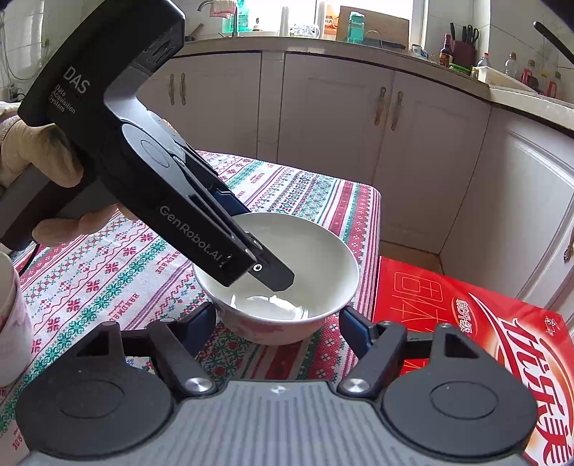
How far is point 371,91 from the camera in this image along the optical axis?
750mm

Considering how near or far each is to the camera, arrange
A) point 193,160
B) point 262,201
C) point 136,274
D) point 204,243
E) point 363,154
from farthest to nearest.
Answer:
point 363,154 > point 262,201 > point 136,274 > point 193,160 > point 204,243

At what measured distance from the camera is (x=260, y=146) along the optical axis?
3.268ft

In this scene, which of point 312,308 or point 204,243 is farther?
point 312,308

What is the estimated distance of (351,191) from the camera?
15.45 inches

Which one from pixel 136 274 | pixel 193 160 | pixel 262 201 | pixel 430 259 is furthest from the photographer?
pixel 430 259

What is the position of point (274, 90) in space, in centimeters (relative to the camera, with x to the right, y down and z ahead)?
(-1.2, -55.9, 84.7)

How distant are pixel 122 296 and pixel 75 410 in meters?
0.19

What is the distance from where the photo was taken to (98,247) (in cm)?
24.9

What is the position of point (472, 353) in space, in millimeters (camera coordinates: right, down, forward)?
(60, 33, 62)

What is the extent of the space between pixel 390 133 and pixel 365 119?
9.9cm

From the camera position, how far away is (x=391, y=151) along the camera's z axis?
0.85 meters

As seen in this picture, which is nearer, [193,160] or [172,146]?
[172,146]

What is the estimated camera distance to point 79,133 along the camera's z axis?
8.1 centimetres

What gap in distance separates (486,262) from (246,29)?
5.102ft

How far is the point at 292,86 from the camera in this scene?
82.2 centimetres

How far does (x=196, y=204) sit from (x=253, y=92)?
0.94 metres

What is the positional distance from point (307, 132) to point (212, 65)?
18.29 inches

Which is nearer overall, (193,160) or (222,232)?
(222,232)

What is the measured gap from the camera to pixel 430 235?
975mm

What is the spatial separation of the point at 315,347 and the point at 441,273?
98.4cm

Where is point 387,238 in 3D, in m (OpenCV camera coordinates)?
(0.457, -0.033, 1.052)

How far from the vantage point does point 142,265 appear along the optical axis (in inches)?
9.26
